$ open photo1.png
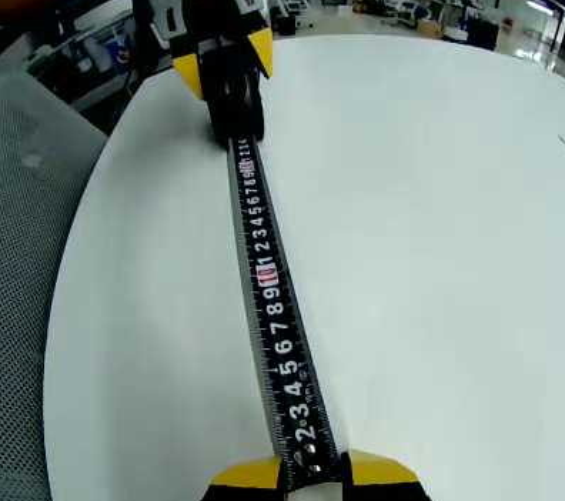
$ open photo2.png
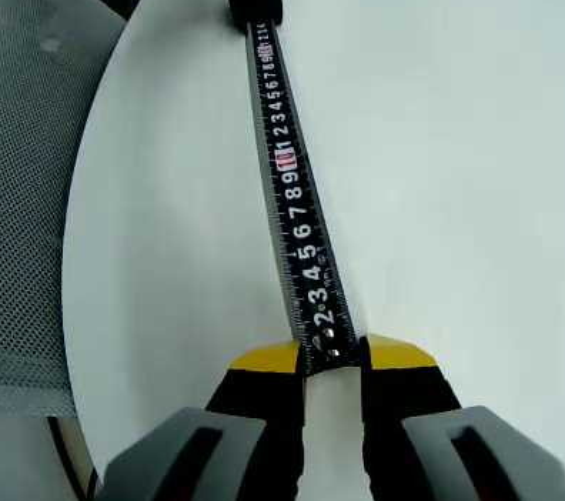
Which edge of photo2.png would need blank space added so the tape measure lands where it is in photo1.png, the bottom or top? top
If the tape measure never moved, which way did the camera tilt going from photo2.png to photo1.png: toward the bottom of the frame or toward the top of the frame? toward the top of the frame
